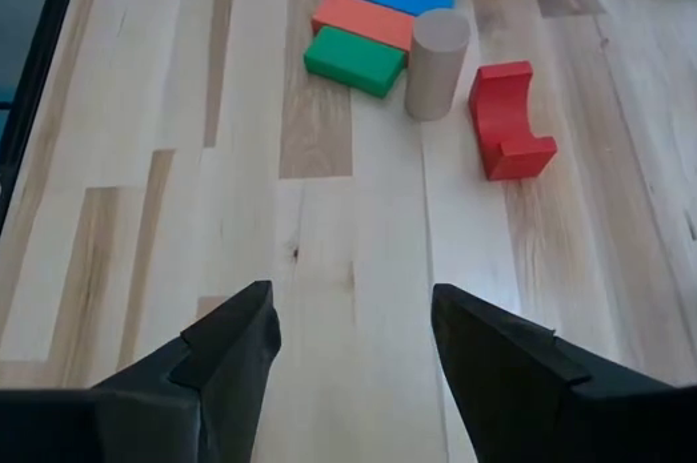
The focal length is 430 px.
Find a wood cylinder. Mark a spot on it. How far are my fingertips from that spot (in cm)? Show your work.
Where the fingertips would meet: at (356, 299), depth ≈ 10.9 cm
Wood cylinder: at (443, 29), depth ≈ 22.3 cm
Ahead = object depth − fingertip depth = 22.3 − 10.9 = 11.4 cm
Right of the fingertips ≈ 5.6 cm
Down from the fingertips ≈ -12.1 cm
Distance = √(ahead² + right² + down²) = √(11.4² + 5.6² + (-12.1)²) = 17.5 cm
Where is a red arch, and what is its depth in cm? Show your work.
Pixel: (516, 154)
Edges: (498, 64), (524, 177)
Apparent span = √((524 − 498)² + (177 − 64)²) = 116 px
Physical span ≈ 6.7 cm
Depth = focal length × physical span ÷ apparent span = 430 × 6.7 ÷ 116 = 24.8 cm
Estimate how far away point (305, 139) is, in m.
0.280
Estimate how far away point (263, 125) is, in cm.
28.8
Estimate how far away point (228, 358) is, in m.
0.071
